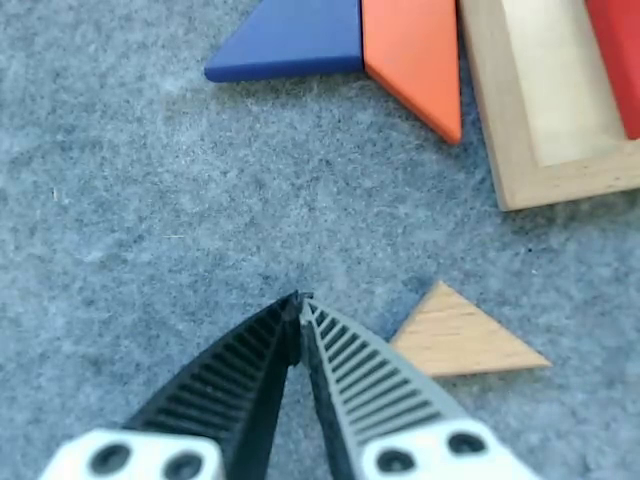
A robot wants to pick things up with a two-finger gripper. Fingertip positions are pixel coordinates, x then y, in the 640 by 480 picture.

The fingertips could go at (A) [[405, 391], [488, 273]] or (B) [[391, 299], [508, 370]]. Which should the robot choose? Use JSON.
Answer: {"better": "A", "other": "finger_hits_object"}

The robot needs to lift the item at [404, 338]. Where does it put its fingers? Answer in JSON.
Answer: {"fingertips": [[380, 417], [522, 251]]}

